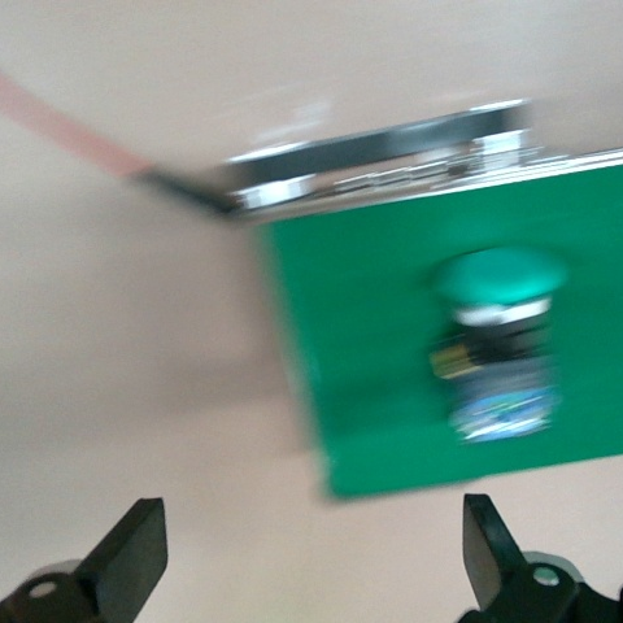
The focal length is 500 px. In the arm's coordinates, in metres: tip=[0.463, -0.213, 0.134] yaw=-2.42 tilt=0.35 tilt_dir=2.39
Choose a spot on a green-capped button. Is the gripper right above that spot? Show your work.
Green-capped button: pixel (505, 275)
Going straight down, the gripper lands at: (320, 381)
Offset right in the picture ≈ 0.080 m
Offset up in the picture ≈ 0.053 m
Picture right, in the arm's axes = (cos(yaw), sin(yaw)) = (cos(-2.42), sin(-2.42)) = (-0.751, -0.661)
Picture up, in the arm's axes = (-sin(yaw), cos(yaw)) = (0.661, -0.751)
Move = offset right * picture right + offset up * picture up = 0.080 * (-0.751, -0.661) + 0.053 * (0.661, -0.751) = (-0.025, -0.093) m
Goal = tip + move = (0.463, -0.213) + (-0.025, -0.093) = (0.438, -0.306) m
Distance to move = sqrt((-0.025)^2 + (-0.093)^2) = 0.096 m
Lined up (within 0.02 m)? 0.096 >= 0.02, so no
